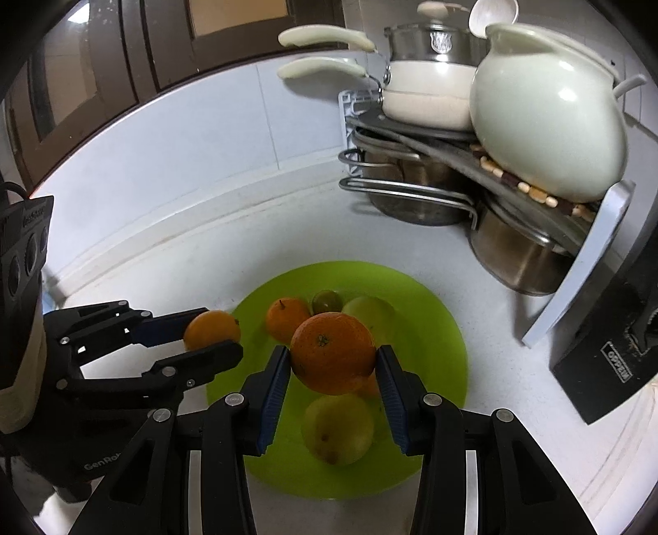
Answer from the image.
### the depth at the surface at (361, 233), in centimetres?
33 centimetres

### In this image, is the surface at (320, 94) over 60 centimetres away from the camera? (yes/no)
no

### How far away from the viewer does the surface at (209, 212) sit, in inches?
16 inches

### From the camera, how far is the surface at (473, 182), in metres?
0.26 metres

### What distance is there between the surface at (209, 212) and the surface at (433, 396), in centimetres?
44 centimetres

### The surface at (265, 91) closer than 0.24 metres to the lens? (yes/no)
no

